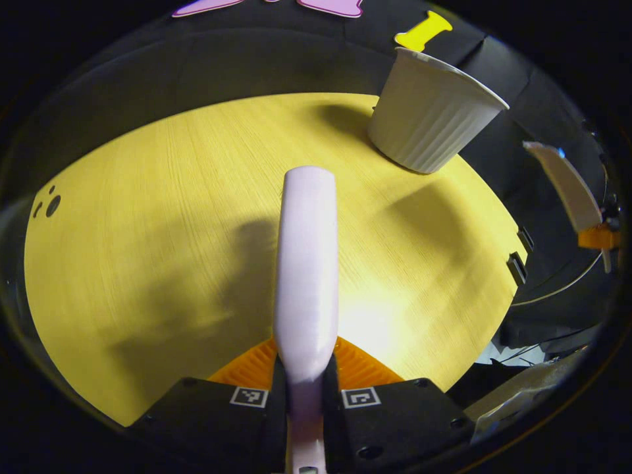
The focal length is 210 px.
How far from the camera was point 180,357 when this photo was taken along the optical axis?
131 millimetres

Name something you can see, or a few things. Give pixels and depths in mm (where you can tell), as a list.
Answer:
- yellow round desktop (145, 263): 159 mm
- dustpan (566, 187)
- ribbed white garbage bin (431, 115)
- pale lilac broom (307, 263): 108 mm

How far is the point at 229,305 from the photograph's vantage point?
0.544 feet

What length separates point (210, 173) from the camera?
220 mm

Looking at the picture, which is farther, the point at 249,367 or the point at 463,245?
the point at 463,245

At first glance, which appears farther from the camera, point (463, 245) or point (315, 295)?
point (463, 245)

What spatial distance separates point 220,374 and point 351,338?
0.436ft

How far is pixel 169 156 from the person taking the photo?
0.215 meters

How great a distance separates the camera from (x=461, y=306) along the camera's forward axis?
0.221 meters

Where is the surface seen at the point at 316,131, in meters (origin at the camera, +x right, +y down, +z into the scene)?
(0.004, -0.187, 0.294)

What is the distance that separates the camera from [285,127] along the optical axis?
11.20 inches

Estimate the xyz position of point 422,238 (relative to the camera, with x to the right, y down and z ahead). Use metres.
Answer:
(0.138, 0.002, 0.248)

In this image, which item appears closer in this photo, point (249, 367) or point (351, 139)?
point (249, 367)

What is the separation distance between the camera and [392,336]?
185mm

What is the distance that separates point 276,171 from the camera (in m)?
0.243

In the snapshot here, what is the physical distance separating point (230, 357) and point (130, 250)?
0.162 m

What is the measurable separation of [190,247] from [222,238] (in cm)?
3.5

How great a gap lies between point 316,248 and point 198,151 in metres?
0.239
